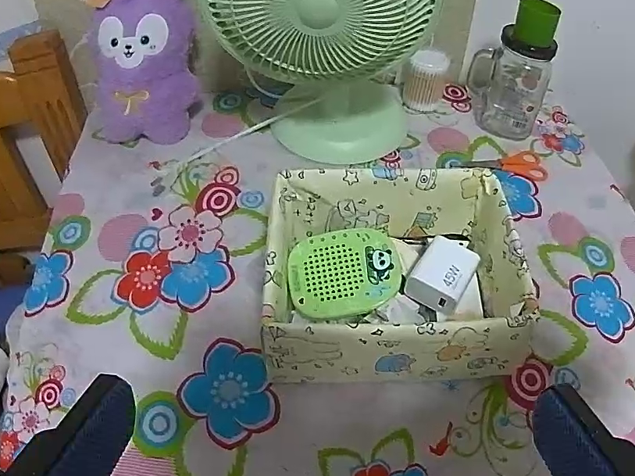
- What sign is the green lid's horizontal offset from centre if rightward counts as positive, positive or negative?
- Positive.
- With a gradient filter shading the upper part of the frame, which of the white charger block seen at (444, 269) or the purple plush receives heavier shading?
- The purple plush.
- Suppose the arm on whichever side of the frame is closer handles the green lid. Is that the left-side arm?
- No.
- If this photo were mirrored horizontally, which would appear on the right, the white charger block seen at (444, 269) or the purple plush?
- The purple plush.
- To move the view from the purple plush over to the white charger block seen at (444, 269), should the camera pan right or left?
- Right.
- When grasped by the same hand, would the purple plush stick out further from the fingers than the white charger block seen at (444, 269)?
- Yes.
